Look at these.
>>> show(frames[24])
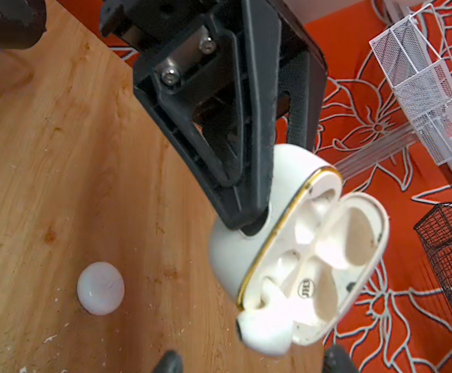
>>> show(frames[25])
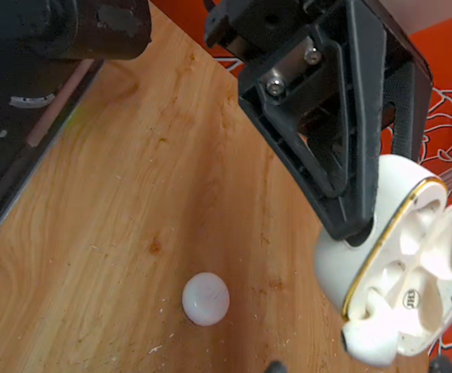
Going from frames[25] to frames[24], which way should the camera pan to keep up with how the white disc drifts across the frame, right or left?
left
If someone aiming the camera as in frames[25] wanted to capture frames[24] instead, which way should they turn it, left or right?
right
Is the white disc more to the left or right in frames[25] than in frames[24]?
right
